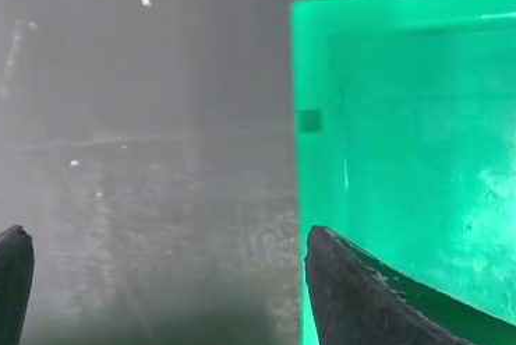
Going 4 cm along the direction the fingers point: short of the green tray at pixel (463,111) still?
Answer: Yes.
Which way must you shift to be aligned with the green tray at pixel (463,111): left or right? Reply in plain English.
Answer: Right.
